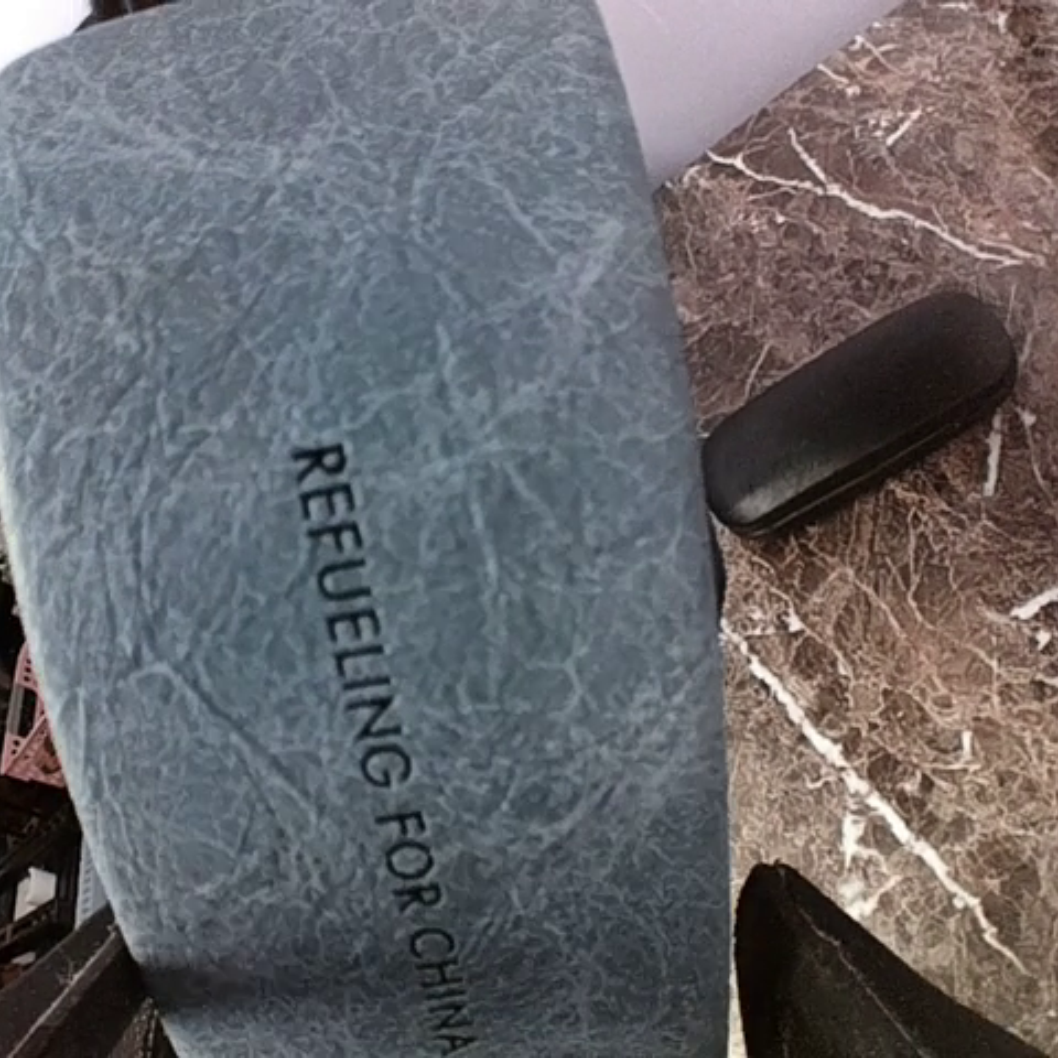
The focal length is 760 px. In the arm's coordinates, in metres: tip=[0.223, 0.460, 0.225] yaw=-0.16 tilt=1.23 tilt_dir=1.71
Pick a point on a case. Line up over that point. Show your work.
Case: pixel (353, 488)
Spot straight below the gripper: (466, 913)
Offset right in the image ≈ 0.029 m (as if seen from straight overhead; perspective puts the point's pixel left of the landing spot)
Offset up in the image ≈ 0.026 m
Image right, in the arm's axes = (cos(yaw), sin(yaw)) = (cos(-0.16), sin(-0.16)) = (0.987, -0.159)
Image up, in the arm's axes = (-sin(yaw), cos(yaw)) = (0.159, 0.987)
Move = offset right · image right + offset up · image up = 0.029 · (0.987, -0.159) + 0.026 · (0.159, 0.987) = (0.033, 0.021) m
Goal = tip + move = (0.223, 0.460) + (0.033, 0.021) = (0.256, 0.481) m
Distance to move = √(0.033² + 0.021²) = 0.039 m
Already lined up (within 0.02 m)? 0.039 ≥ 0.02, so no
